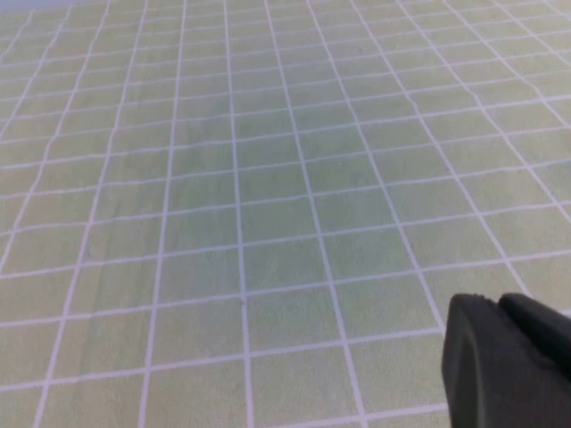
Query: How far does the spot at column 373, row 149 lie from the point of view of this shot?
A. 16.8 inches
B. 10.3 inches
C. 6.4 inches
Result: A
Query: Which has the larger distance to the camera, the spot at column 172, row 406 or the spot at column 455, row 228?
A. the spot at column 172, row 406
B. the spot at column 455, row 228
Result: B
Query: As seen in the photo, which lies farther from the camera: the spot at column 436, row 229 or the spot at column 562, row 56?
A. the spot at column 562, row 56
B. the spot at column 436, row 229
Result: A
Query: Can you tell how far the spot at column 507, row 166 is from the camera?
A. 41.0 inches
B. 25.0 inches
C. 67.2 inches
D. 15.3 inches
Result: D
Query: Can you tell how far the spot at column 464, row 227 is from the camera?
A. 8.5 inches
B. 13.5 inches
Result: B
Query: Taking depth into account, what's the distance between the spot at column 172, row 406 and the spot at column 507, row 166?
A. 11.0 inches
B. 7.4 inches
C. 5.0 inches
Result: A
